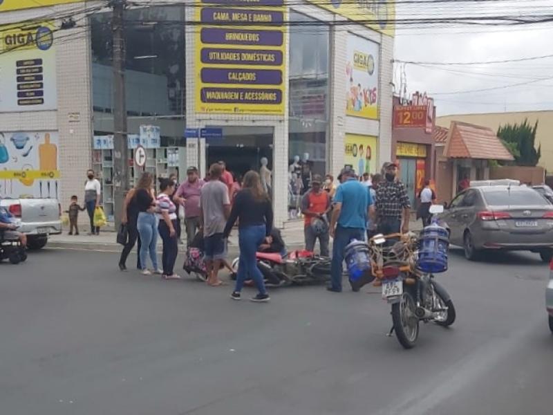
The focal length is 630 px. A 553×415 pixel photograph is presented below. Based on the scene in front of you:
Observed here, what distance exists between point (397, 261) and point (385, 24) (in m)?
19.0

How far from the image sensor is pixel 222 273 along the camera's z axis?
438 inches

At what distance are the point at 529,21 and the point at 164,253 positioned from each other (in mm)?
10720

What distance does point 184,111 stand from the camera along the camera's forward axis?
19.0 m

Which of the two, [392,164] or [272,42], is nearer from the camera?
[392,164]

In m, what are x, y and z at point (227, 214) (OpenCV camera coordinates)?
(-0.74, 0.11, 9.51)

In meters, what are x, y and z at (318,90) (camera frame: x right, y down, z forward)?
(1.36, -3.79, 20.55)

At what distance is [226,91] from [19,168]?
7.89 meters

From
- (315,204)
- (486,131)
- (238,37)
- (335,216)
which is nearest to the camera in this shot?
(335,216)

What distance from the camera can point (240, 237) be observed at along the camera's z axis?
8.50 metres

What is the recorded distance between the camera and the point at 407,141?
2598cm

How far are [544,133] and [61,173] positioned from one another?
50.8 m

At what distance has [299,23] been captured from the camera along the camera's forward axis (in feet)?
57.7

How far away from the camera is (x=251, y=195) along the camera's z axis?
8461mm

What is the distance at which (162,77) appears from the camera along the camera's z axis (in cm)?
1923

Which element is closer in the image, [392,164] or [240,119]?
[392,164]

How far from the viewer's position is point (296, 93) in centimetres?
1977

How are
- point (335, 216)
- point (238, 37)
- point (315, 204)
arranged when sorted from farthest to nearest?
point (238, 37) → point (315, 204) → point (335, 216)

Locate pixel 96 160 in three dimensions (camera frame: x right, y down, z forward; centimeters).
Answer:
(-573, -149, 2012)

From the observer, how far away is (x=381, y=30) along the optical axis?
23828 millimetres

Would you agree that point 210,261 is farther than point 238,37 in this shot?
No

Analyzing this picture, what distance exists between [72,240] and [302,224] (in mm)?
7156

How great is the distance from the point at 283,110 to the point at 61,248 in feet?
24.8
